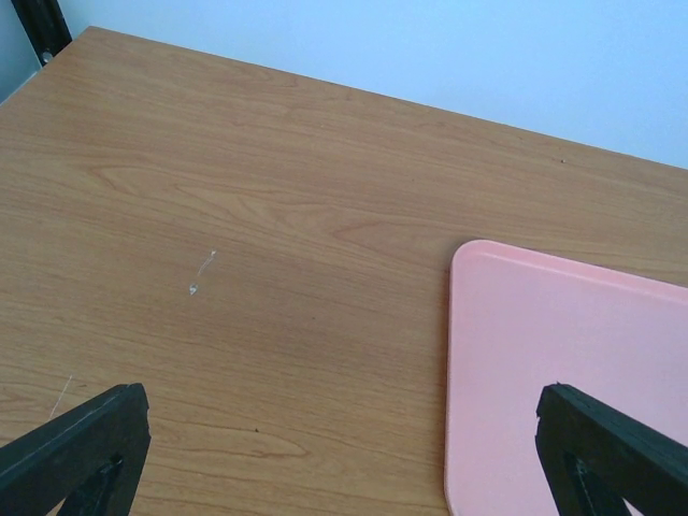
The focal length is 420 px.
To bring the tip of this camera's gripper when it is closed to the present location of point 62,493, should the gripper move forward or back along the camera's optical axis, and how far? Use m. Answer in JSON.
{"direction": "back", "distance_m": 0.028}

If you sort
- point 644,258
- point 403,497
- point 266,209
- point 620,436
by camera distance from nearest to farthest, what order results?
point 620,436, point 403,497, point 266,209, point 644,258

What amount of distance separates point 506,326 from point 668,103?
31.9 centimetres

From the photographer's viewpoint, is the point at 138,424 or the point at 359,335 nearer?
the point at 138,424

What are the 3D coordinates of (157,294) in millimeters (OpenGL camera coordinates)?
(-125, -23, -286)

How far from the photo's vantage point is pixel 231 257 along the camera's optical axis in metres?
0.31

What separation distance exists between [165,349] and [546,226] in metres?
0.34

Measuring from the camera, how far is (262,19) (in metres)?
0.42

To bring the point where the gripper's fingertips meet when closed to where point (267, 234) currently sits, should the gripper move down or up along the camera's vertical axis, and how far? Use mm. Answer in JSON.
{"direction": "up", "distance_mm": 54}

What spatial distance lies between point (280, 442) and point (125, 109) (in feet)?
1.08

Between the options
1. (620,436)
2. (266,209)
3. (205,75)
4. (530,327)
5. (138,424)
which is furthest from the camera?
(205,75)

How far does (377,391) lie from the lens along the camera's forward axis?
271 millimetres

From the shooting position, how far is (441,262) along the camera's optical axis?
341 mm

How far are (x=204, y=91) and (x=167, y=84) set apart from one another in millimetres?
38

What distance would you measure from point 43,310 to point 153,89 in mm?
244

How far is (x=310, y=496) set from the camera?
9.09 inches

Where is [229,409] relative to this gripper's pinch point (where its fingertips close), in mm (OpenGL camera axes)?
(-67, -55, -156)

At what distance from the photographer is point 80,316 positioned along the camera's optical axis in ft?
0.88

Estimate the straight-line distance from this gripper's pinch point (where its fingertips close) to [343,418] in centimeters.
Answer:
17.5

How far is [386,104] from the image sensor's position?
456 mm

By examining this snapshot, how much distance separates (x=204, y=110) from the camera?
1.322 feet

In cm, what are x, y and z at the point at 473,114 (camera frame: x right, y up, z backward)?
(14.9, 16.3, -46.9)

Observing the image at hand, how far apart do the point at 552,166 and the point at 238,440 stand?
0.40 m

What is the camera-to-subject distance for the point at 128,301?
280mm

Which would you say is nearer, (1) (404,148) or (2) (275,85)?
(1) (404,148)

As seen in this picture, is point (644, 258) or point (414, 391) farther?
point (644, 258)

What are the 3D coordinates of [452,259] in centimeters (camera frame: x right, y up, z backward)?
(8.8, 0.1, -32.9)
